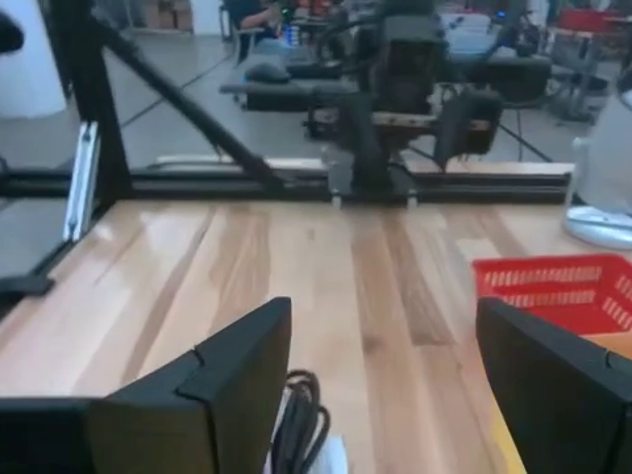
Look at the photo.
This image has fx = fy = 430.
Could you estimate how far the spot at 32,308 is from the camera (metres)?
0.413 metres
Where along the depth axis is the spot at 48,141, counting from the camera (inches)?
126.8 inches
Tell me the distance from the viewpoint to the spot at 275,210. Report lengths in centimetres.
59.2 centimetres
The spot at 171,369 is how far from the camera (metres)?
0.069 metres
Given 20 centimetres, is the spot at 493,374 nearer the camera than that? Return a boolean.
true
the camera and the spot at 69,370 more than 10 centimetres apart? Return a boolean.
true
